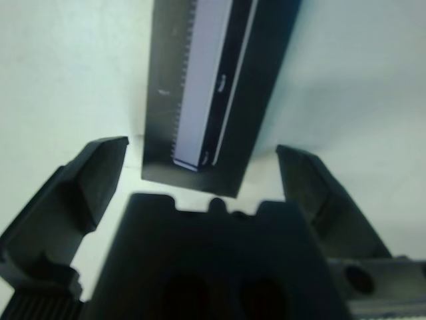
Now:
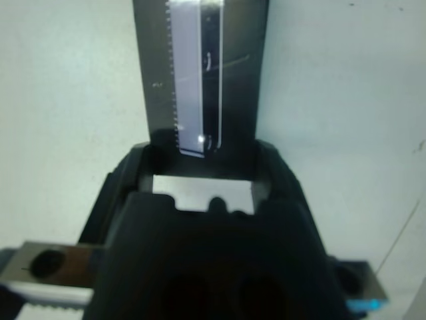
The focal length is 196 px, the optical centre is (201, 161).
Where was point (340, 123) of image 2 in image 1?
out of view
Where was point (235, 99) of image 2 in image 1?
moved
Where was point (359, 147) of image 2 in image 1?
out of view
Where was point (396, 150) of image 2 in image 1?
out of view
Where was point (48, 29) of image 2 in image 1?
out of view
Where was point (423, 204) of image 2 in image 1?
out of view
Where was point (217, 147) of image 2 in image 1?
moved
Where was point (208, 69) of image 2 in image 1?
moved
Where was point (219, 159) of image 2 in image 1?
moved
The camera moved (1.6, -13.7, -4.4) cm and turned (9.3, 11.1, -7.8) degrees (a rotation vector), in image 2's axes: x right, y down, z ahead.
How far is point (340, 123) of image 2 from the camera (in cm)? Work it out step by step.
Same point in image 1: out of view, so can't triangulate
Depth by eye ~ 14.0 cm
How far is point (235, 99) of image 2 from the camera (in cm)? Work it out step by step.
Same point in image 1: it moved, so can't triangulate
Depth by eye ~ 9.6 cm
